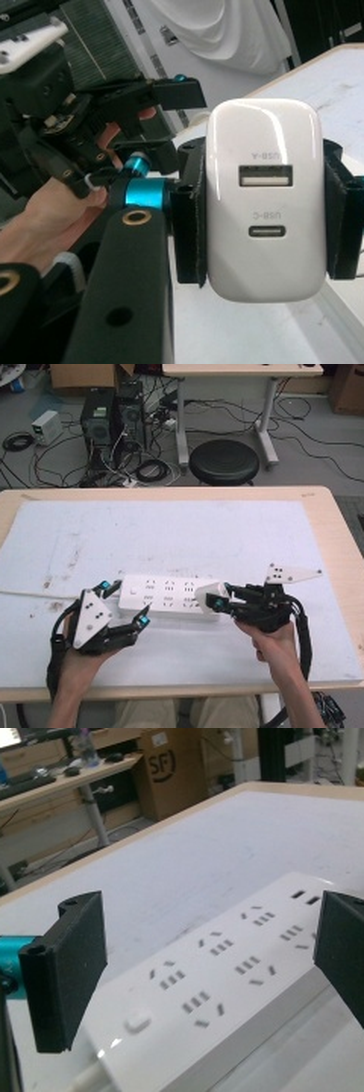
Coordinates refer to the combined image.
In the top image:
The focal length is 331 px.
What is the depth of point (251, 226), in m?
0.096
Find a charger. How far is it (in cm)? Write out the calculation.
Location: (264, 220)
Edges: (264, 99), (268, 302)
Apparent size = √((268 - 264)² + (302 - 99)²) = 203 px
Physical size ≈ 6.0 cm
Depth = focal length × physical size / apparent size = 331 × 6.0 / 203 = 9.8 cm
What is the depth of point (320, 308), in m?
0.210
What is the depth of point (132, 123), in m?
0.270
